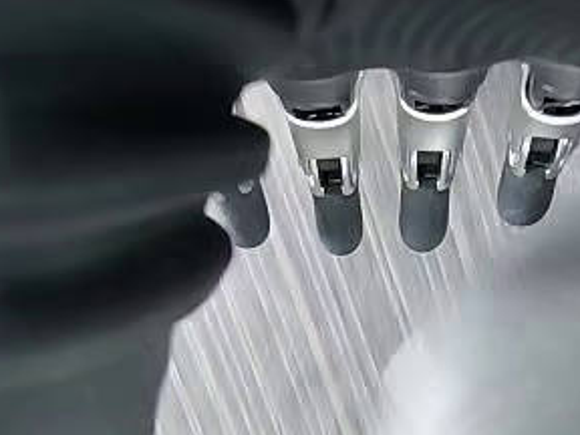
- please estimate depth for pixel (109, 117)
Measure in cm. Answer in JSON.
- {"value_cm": 4.9}
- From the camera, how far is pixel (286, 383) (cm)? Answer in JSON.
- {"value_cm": 65.1}
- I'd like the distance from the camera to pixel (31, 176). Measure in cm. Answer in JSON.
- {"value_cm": 4.5}
